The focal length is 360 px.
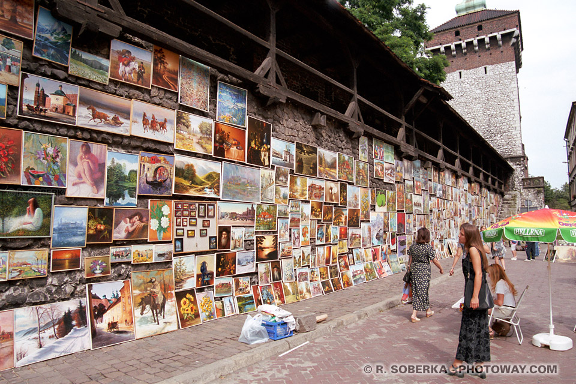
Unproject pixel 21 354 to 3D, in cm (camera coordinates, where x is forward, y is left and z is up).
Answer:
(372, 272, -166)

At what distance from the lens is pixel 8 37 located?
12.7ft

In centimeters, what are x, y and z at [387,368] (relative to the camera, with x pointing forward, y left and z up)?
(413, -113, -200)

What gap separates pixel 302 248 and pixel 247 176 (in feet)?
7.09

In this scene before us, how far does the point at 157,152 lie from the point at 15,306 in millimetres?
2460

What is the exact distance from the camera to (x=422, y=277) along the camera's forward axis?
646 centimetres

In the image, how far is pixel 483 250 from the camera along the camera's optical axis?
4.11 m

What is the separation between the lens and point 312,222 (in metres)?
8.10

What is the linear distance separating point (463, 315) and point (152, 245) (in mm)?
4040

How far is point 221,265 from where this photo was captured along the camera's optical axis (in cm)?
593

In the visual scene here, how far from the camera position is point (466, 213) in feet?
64.2

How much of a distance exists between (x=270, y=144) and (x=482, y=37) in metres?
37.1

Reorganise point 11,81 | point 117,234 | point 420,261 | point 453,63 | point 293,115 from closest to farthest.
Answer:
point 11,81
point 117,234
point 420,261
point 293,115
point 453,63

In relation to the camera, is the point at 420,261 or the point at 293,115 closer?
the point at 420,261

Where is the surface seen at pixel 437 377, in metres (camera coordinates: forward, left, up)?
(3.93, -1.61, -2.00)

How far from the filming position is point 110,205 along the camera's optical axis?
463 cm

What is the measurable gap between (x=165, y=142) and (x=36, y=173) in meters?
1.69

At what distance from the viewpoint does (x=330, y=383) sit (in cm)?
369

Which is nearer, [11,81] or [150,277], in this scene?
[11,81]

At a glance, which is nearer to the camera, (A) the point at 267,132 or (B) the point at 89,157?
(B) the point at 89,157

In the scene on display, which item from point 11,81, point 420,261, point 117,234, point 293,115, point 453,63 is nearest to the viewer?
point 11,81

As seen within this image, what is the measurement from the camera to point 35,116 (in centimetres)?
404

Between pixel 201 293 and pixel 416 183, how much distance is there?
1003 cm
